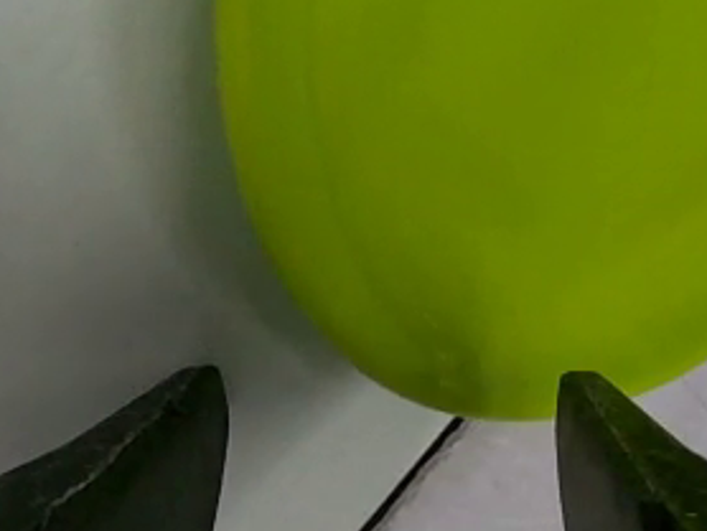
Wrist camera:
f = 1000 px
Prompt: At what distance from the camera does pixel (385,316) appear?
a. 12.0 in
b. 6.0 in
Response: b.

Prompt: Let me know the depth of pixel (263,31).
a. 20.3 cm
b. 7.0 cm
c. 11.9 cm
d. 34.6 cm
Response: c.

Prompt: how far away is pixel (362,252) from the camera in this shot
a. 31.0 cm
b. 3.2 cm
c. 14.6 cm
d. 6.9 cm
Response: c.

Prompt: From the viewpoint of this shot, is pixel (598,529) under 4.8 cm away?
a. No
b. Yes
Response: a.

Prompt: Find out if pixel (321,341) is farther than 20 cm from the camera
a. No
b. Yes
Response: a.

